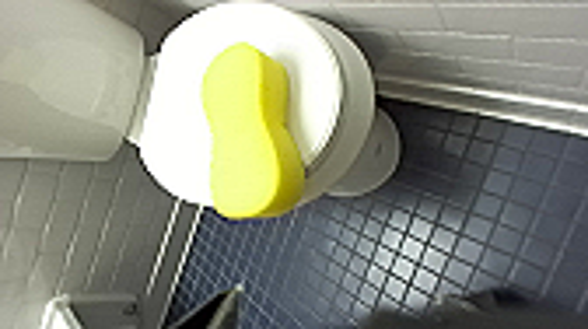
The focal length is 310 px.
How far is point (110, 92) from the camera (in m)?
0.649
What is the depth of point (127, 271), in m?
1.090
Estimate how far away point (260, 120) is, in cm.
37.5
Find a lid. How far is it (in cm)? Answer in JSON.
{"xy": [176, 113], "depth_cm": 60.4}
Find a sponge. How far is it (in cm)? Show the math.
Pixel: (253, 131)
Opposite edges: (246, 42), (259, 213)
Size in pixels = √((259 − 246)² + (213 − 42)²) = 171 px
True size ≈ 22.4 cm
Depth = focal length × true size / size in pixels = 310 × 22.4 / 171 = 40.6 cm
